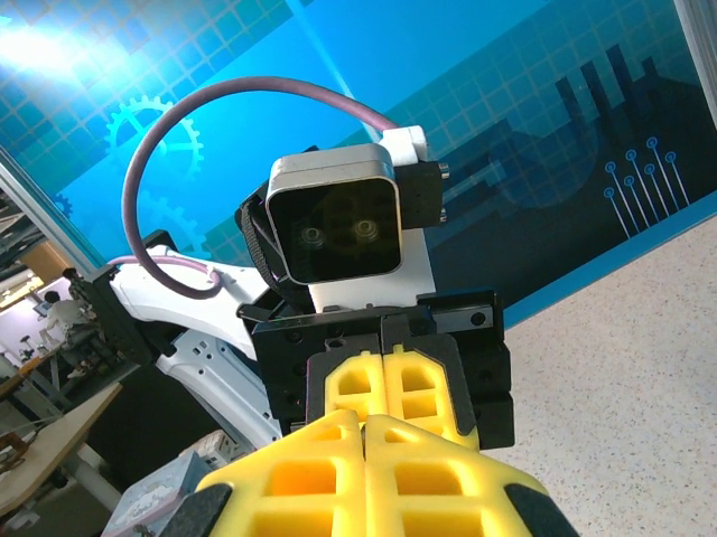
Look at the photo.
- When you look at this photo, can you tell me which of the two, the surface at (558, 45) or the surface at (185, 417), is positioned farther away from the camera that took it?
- The surface at (185, 417).
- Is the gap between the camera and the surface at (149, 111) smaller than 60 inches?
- Yep.
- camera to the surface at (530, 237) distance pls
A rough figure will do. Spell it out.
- Thirty inches.
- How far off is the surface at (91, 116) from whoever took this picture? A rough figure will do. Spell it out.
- Twenty-seven inches.
